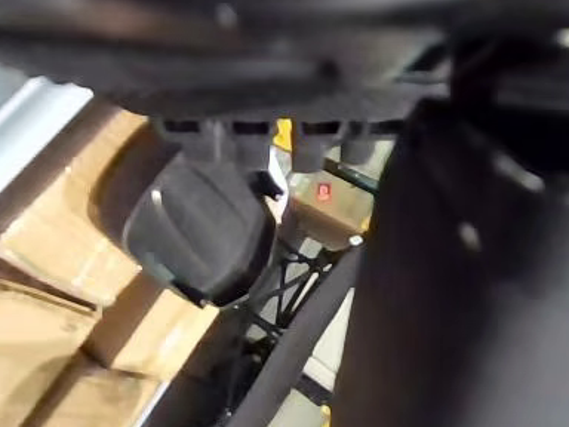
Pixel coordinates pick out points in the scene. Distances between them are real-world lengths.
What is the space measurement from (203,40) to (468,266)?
3.8 cm

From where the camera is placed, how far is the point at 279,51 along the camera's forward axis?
1.99 inches

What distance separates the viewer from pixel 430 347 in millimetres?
52

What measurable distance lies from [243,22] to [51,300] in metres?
0.38

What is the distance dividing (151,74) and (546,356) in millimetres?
55

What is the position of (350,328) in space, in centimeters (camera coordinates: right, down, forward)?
(1.0, 1.8, 7.0)

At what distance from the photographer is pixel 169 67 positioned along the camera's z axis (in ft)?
0.18

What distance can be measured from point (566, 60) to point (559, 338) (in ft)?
0.10

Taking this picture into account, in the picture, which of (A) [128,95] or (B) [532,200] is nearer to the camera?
(B) [532,200]

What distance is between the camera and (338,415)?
7.1cm

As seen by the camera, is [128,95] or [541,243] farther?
[128,95]

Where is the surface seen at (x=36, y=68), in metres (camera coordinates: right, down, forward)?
(-0.033, -0.019, 0.058)

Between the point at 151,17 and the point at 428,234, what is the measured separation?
40 millimetres

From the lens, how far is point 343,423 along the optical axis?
0.07m

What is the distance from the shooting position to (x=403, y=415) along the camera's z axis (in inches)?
2.19

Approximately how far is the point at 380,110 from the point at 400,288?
0.03 meters

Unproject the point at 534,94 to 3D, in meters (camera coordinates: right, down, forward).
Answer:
(0.028, -0.013, 0.050)

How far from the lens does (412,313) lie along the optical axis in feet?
0.18

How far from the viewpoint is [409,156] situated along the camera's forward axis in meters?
0.06

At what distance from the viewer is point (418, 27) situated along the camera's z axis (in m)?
0.05
